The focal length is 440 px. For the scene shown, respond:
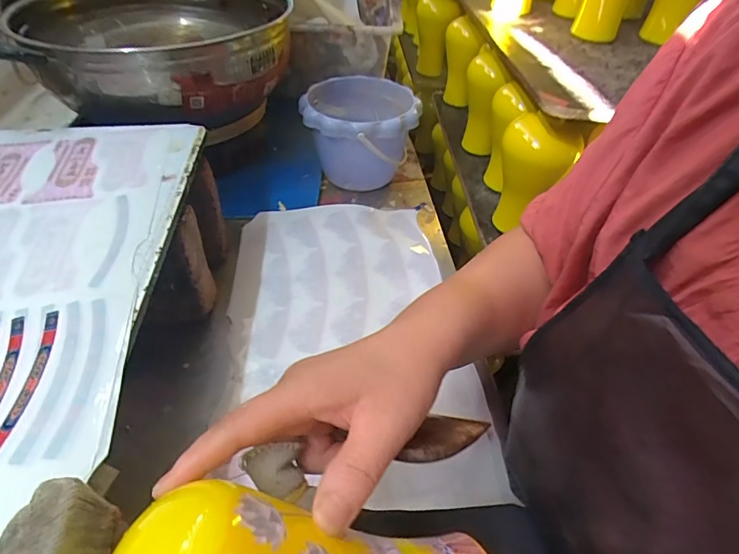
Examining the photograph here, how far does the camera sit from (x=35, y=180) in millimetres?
390

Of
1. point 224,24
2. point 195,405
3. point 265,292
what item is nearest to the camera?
point 195,405

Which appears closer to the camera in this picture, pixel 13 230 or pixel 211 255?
pixel 13 230

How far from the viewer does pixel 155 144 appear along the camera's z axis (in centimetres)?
43.6

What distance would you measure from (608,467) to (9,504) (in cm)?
28.9

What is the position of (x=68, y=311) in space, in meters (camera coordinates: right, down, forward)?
(-0.197, 0.022, 0.291)

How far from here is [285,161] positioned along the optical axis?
661 millimetres

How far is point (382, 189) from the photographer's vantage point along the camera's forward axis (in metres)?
0.643

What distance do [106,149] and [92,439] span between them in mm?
311

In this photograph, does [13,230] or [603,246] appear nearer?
[603,246]

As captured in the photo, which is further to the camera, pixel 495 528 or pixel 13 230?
pixel 13 230

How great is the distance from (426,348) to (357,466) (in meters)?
0.075

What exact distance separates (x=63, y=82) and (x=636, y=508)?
0.604 metres

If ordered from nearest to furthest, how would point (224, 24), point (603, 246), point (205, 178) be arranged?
point (603, 246) < point (205, 178) < point (224, 24)

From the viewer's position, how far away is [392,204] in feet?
1.997

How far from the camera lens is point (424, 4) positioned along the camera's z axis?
1.008 m

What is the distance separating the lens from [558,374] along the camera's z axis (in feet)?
0.853

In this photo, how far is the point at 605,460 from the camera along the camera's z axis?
0.729ft

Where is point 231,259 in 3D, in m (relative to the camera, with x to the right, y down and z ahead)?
(-0.168, -0.021, 0.540)

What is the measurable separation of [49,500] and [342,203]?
17.82 inches

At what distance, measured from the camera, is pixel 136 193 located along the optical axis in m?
0.379

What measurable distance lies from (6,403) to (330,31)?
27.61 inches

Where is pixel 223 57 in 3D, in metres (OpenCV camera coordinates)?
(-0.157, -0.236, 0.477)
